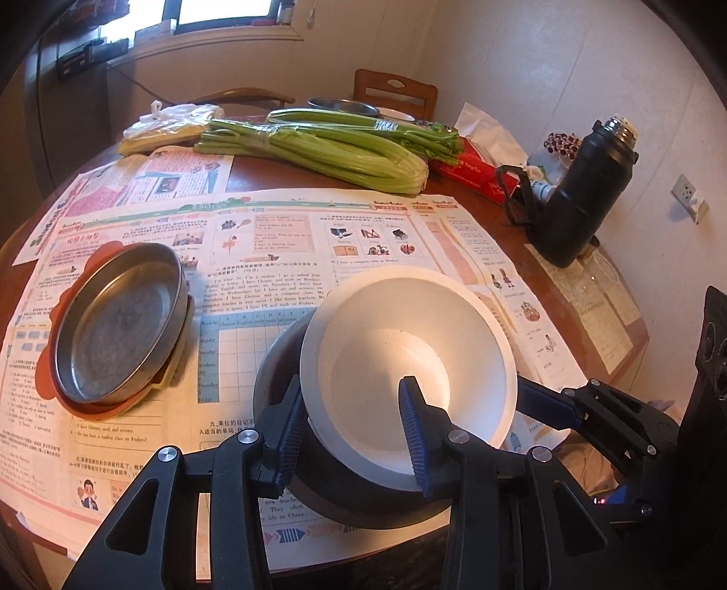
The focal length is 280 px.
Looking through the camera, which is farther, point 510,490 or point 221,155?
point 221,155

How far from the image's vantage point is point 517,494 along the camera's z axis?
0.205 feet

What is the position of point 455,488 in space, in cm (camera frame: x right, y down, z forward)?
(2.7, 5.1, 6.5)

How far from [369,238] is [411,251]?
0.164 feet

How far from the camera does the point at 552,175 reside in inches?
23.84

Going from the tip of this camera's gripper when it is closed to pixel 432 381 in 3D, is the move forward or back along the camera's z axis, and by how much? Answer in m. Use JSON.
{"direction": "forward", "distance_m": 0.031}

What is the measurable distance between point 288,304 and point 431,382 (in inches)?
5.18

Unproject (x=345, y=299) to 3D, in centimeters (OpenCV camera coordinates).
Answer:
(-0.6, -0.5, 12.6)

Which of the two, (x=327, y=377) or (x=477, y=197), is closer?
(x=327, y=377)

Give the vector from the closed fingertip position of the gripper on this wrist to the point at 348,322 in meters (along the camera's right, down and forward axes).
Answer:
(-0.005, -0.029, 0.005)

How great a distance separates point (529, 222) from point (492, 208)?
0.244 feet

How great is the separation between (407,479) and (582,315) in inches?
16.14

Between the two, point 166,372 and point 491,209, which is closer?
point 166,372

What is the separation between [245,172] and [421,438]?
41.3 cm

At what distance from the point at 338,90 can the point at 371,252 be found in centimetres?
128.9

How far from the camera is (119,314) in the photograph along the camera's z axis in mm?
164

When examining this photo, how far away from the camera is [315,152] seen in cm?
35.1

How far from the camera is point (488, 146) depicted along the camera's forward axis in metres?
0.430

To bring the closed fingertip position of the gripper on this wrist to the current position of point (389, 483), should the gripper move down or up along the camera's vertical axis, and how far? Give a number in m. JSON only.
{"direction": "down", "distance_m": 0.035}

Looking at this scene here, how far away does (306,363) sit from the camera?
0.109m

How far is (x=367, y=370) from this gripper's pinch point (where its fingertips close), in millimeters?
22

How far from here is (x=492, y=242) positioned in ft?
1.225

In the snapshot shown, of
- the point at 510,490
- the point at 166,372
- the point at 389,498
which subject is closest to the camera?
the point at 510,490

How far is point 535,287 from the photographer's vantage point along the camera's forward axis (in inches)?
13.30

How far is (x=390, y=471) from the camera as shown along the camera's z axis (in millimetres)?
101

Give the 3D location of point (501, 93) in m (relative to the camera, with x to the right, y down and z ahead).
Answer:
(0.541, -0.826, 0.721)

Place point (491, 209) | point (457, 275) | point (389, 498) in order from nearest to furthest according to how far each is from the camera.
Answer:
1. point (389, 498)
2. point (457, 275)
3. point (491, 209)
